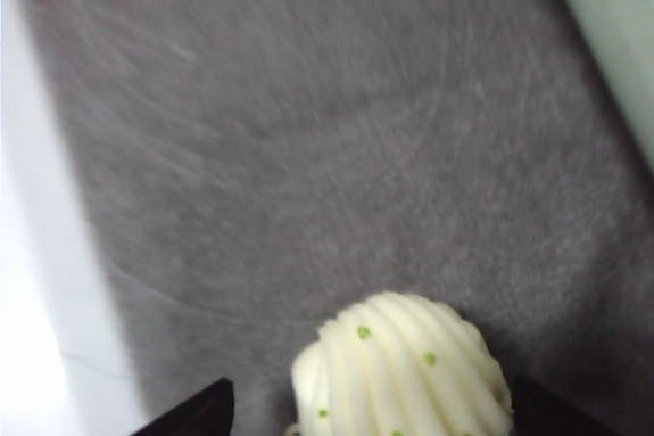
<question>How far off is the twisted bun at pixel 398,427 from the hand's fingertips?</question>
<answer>0.6 in</answer>
